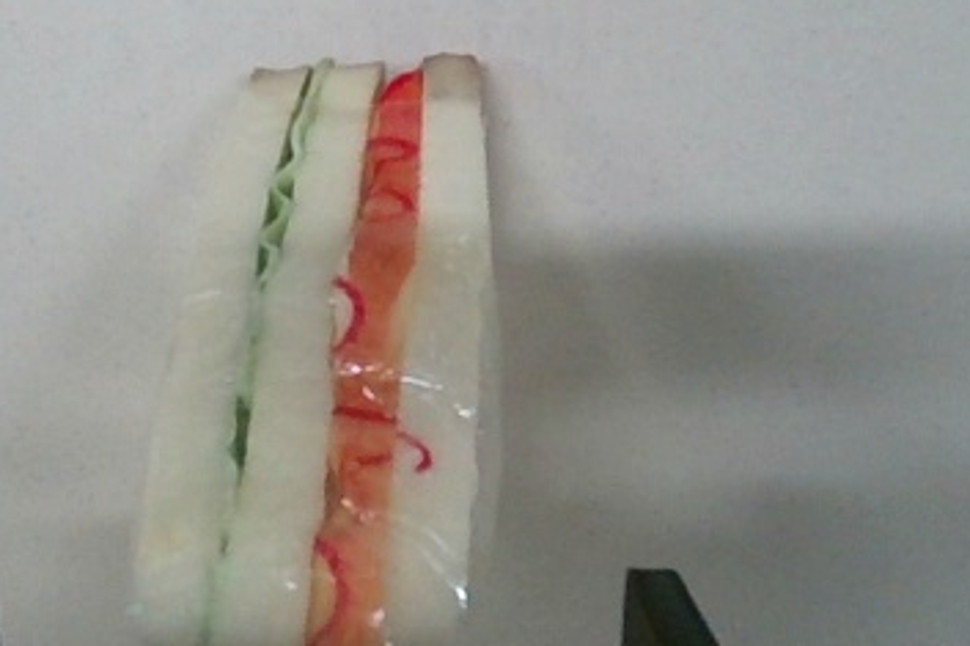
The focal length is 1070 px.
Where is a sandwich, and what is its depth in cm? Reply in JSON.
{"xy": [322, 476], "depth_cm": 14.2}
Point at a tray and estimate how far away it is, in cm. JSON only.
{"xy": [886, 119], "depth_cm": 21.2}
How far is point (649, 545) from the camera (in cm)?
22.5
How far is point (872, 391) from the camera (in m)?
0.22
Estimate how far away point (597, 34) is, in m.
0.21
